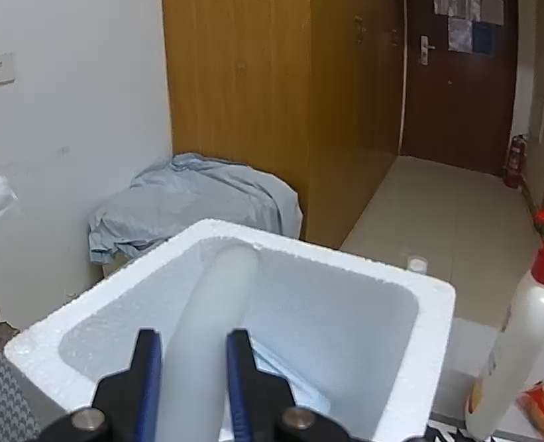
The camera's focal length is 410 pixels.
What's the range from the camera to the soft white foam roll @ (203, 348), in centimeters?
12.4

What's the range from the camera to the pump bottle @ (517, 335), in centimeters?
25.0

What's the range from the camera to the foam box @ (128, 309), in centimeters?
20.8

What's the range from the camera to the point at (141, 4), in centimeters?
126.3

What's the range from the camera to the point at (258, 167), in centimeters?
148.3

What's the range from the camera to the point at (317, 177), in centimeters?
151.8

